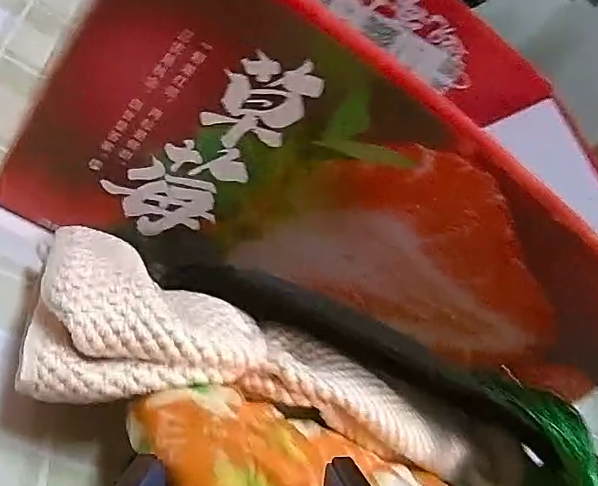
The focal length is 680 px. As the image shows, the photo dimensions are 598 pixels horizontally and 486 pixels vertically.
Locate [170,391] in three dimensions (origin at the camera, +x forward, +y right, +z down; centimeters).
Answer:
(17.6, -3.4, 3.9)

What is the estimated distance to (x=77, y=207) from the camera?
23.9 cm

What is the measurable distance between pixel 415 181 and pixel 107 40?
0.377 feet

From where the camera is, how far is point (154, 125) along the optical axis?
8.60 inches

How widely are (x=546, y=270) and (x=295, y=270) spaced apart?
0.105 meters

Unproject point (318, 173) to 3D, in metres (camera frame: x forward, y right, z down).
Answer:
(0.235, 0.007, -0.024)

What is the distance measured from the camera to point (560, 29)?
1150 mm

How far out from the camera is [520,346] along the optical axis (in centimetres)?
30.3

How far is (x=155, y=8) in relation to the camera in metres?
0.192

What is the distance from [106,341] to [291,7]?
110mm

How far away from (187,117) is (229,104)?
0.047 feet

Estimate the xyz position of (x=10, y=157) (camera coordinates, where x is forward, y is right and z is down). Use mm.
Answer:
(225, -101, -32)

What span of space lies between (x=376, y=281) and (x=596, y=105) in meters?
0.806

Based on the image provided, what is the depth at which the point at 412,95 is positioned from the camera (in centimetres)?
21.5

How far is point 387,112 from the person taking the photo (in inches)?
8.62

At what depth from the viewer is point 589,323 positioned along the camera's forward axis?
0.968 feet

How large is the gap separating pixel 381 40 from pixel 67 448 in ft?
1.101

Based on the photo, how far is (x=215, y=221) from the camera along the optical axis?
247 millimetres
